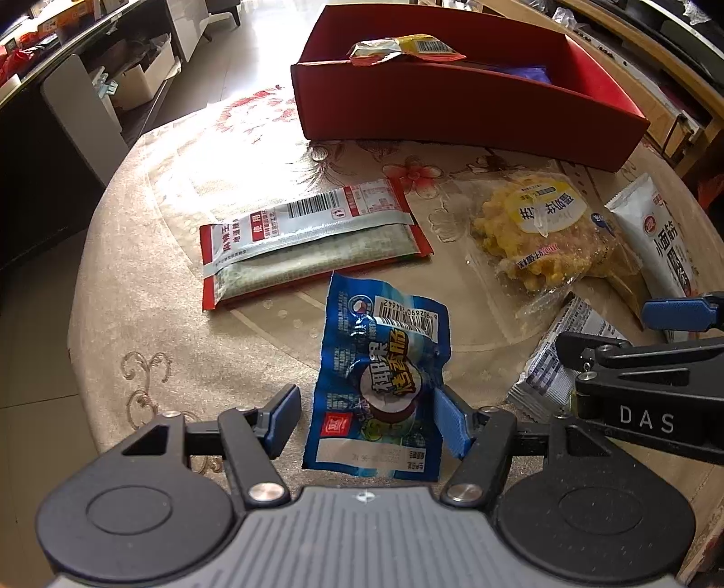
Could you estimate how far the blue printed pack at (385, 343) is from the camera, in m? 0.138 m
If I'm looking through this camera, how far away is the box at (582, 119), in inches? 7.1 in
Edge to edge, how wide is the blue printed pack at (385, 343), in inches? 1.9 in
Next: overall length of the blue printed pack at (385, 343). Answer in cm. 8.1 cm
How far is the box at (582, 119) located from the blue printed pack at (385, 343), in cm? 22.3 cm
